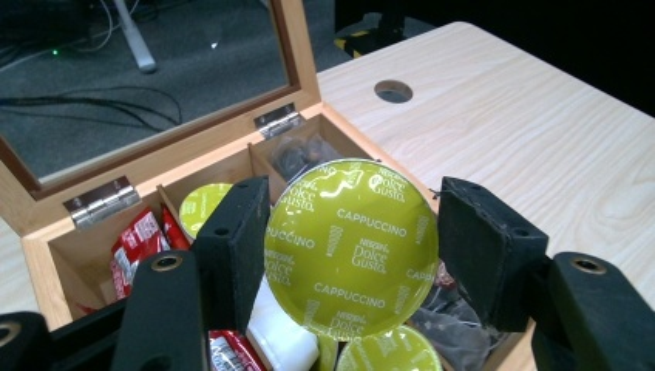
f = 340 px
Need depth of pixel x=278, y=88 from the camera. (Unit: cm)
27.7 cm
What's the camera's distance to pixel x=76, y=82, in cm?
143.4 cm
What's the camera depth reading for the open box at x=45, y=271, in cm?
18.7 cm
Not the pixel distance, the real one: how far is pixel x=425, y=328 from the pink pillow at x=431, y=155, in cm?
I can't find the pink pillow in this picture.
